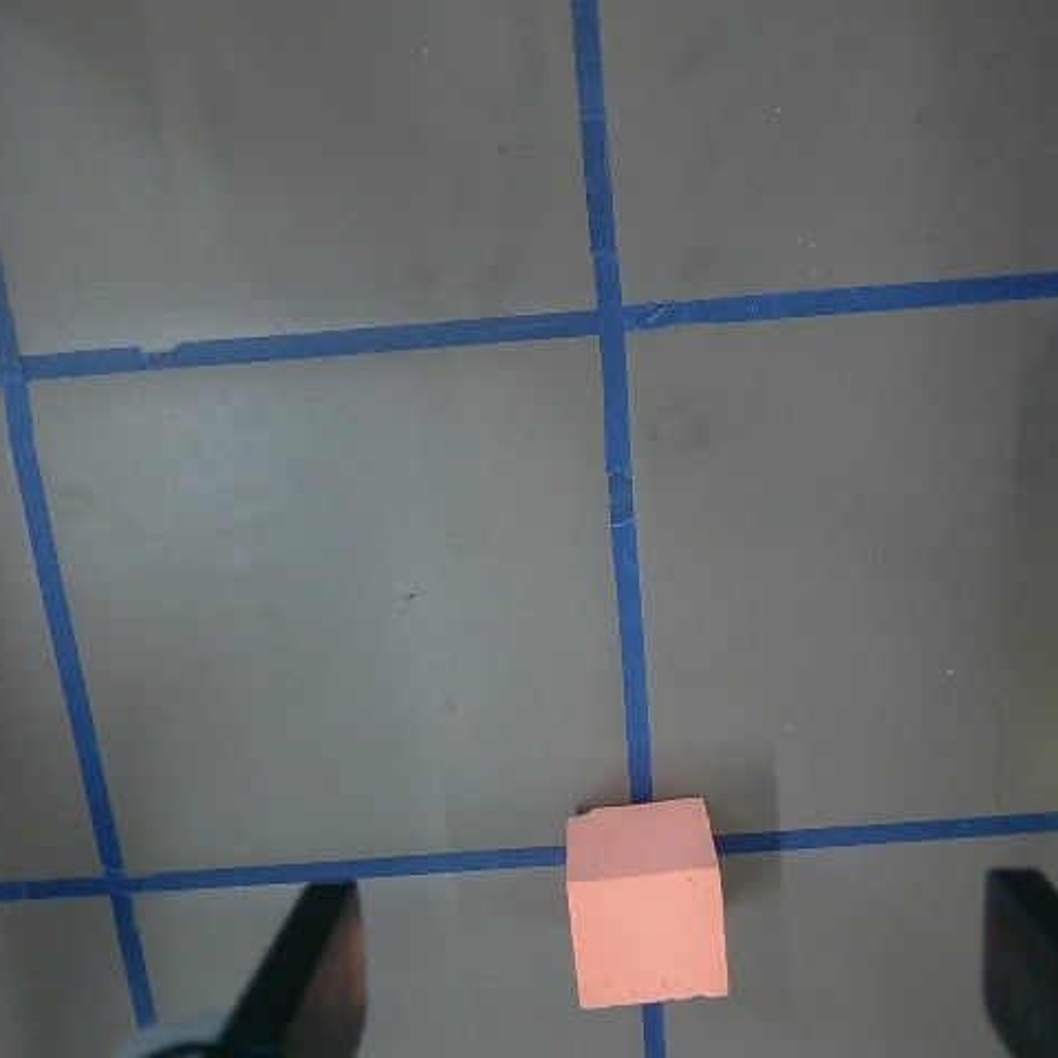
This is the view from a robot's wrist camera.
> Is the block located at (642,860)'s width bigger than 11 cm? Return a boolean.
False
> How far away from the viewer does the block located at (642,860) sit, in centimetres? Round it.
42 cm.
